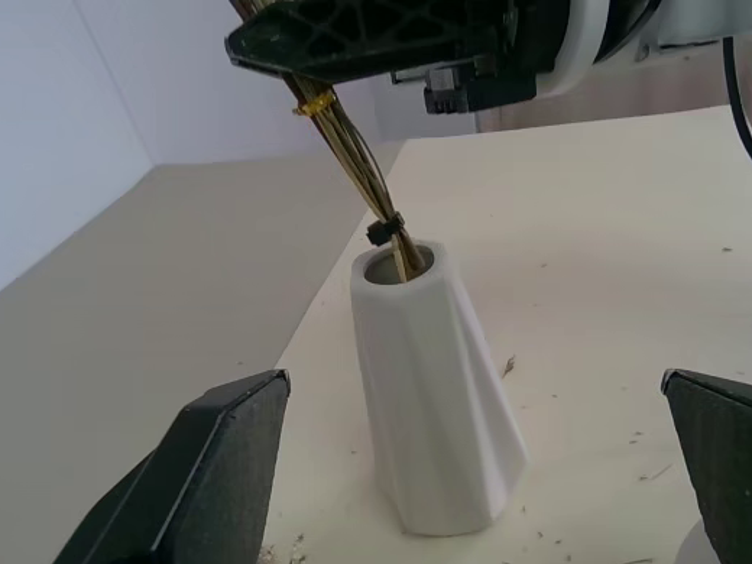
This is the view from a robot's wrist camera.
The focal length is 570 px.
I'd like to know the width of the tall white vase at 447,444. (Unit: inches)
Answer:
Approximately 2.5 in
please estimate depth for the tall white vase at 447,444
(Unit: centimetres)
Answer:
Approximately 25.9 cm
